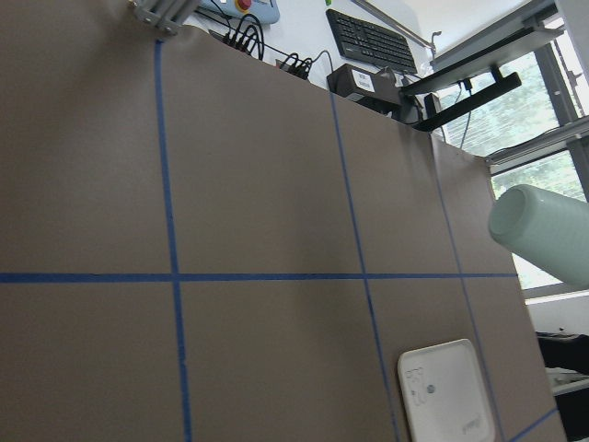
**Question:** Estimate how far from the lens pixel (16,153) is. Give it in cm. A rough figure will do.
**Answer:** Roughly 46 cm from the viewpoint.

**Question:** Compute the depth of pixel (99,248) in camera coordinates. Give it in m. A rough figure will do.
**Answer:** Pixel (99,248) sits about 0.49 m away.

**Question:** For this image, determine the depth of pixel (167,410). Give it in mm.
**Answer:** That's 493 mm.

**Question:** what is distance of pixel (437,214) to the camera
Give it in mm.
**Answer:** I'd estimate 1100 mm.

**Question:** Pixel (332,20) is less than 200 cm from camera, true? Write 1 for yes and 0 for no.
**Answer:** 1

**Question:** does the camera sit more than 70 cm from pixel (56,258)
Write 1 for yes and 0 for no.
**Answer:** 0

